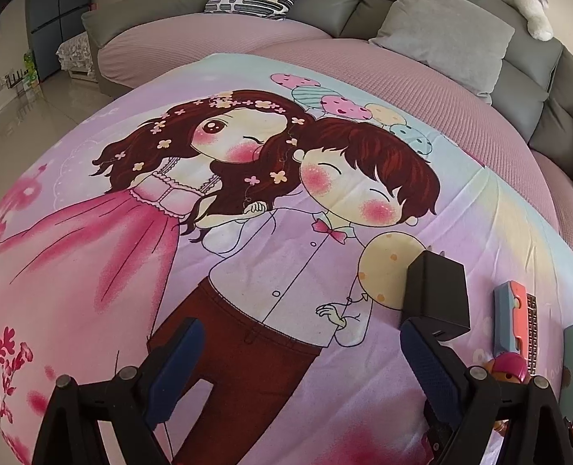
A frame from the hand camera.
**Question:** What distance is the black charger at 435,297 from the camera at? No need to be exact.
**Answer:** 13 centimetres.

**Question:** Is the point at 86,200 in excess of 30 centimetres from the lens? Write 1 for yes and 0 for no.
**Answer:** 0

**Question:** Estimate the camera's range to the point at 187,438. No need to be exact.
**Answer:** 9 centimetres.

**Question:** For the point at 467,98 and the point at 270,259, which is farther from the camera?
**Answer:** The point at 467,98.

